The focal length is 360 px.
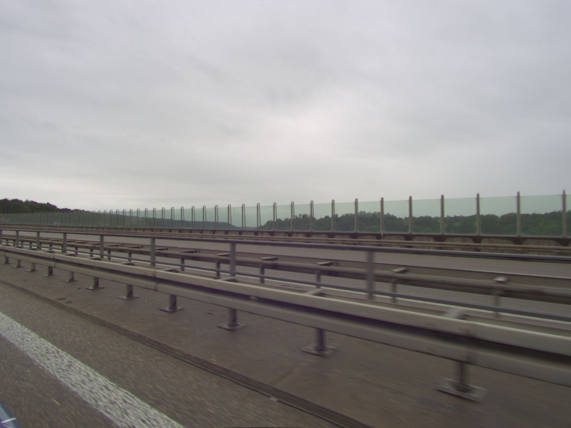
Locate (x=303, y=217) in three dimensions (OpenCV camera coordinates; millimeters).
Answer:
(1483, 293, 30180)

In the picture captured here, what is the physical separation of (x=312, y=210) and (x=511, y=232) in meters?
13.7

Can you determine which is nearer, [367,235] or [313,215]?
[367,235]

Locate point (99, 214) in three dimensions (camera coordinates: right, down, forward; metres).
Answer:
(-29.27, 0.11, 54.25)

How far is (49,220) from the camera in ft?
222

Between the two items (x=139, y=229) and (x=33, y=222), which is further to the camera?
(x=33, y=222)

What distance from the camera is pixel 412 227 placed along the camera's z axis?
24.9 metres

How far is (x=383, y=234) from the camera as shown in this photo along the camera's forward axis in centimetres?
2574

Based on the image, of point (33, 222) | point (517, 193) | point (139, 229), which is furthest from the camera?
point (33, 222)

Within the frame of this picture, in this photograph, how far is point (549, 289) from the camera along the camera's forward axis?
4357 mm

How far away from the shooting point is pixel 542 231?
20424mm

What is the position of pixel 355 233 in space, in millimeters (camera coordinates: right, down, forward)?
(5231, 1448, 27083)

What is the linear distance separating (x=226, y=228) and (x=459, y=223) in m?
21.4

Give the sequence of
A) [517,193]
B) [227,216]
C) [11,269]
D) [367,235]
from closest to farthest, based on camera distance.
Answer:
[11,269]
[517,193]
[367,235]
[227,216]

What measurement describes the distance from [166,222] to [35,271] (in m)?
33.8

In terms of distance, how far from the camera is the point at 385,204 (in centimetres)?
2595

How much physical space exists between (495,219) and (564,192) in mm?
3413

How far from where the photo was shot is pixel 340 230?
28.0 meters

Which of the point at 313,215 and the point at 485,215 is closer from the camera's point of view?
the point at 485,215

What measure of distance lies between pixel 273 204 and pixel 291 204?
1989 mm

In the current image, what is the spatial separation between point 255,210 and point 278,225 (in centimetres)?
324

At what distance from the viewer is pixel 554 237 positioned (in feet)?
66.0

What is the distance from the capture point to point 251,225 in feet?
111
